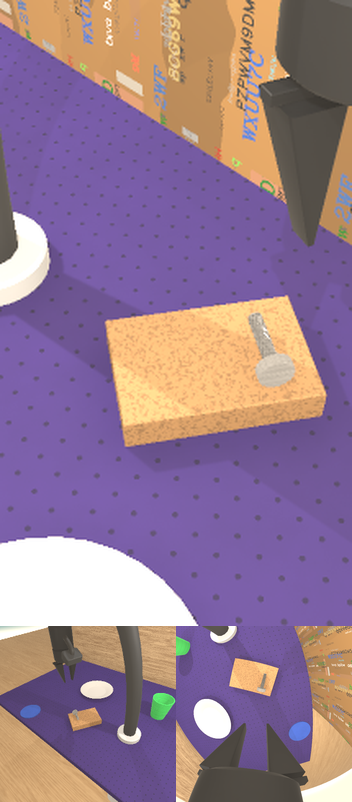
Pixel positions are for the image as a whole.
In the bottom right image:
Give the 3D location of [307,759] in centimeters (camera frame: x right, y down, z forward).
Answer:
(25.9, 26.8, 44.0)

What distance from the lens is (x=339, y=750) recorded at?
1472 mm

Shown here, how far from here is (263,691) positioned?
0.772 feet

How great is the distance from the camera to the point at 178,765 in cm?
26.8

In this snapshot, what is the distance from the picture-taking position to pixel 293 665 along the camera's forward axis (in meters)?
0.243

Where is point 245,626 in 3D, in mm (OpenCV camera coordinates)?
(-57, -278, 185)

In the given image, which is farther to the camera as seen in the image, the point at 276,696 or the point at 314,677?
the point at 314,677

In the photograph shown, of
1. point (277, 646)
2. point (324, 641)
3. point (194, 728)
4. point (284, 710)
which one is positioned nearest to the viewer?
point (277, 646)

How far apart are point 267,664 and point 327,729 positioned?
4.738 ft

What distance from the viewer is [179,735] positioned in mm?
344

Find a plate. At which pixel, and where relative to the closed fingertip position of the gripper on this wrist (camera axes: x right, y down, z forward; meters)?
(212, 718), offset (-0.200, 0.001, 0.196)

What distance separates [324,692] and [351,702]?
1.059 feet

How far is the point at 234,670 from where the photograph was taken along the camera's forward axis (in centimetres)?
22.9

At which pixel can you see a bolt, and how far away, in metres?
(262, 685), 0.234 metres

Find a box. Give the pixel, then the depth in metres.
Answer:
[252,676], 0.238 metres

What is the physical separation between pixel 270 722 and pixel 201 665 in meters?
0.340

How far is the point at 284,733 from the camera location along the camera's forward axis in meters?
0.354

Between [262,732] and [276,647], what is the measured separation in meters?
0.305

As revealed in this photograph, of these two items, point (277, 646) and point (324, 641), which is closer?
point (277, 646)

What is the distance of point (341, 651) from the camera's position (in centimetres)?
27.9

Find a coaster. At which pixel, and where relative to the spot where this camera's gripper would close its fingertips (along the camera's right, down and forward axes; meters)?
(299, 731), offset (0.157, 0.050, 0.215)
